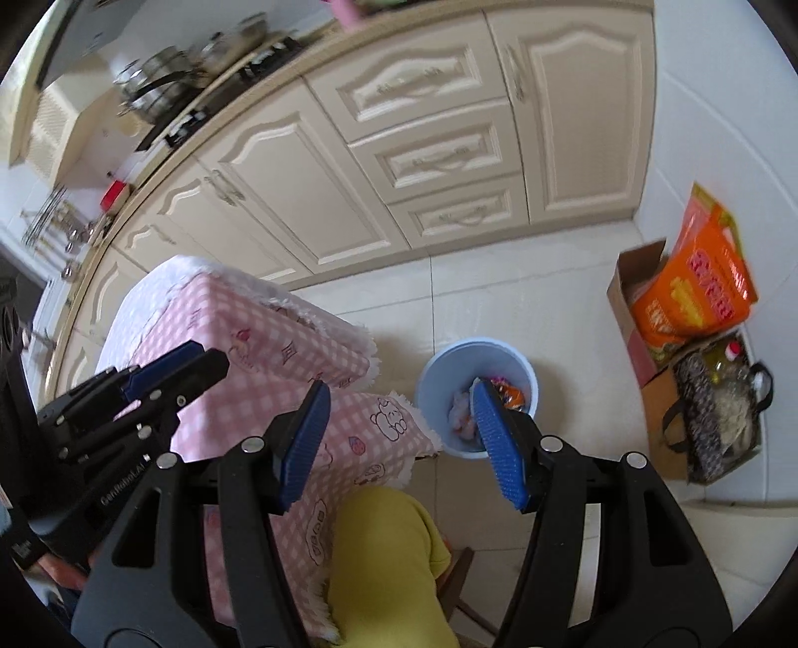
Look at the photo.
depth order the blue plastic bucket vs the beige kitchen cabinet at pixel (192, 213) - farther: The beige kitchen cabinet
